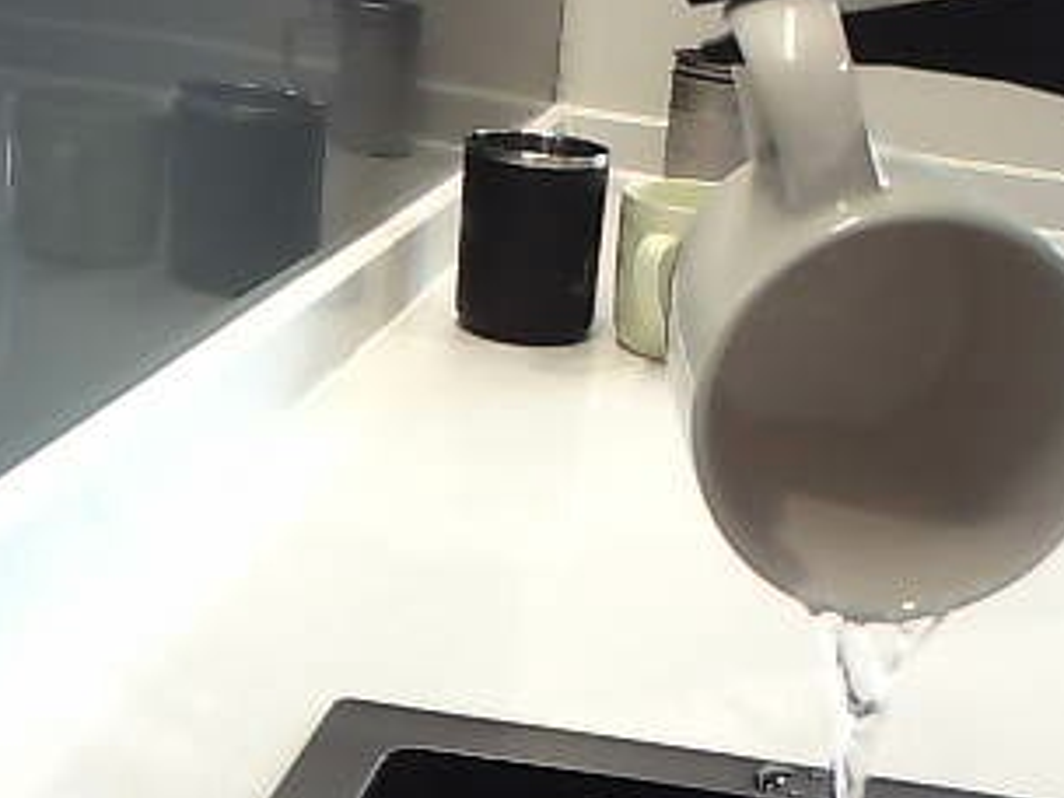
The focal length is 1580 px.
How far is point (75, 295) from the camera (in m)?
0.57
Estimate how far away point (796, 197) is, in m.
0.31
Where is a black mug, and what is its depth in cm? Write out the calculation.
Location: (537, 187)
Edge pixels: (518, 339), (540, 134)
Span in pixels = √((540 − 518)² + (339 − 134)²) = 206 px
Actual span ≈ 11.8 cm
Distance from the camera = focal length × actual span ÷ span in pixels = 1580 × 11.8 ÷ 206 = 90.5 cm
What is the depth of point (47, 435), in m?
0.56
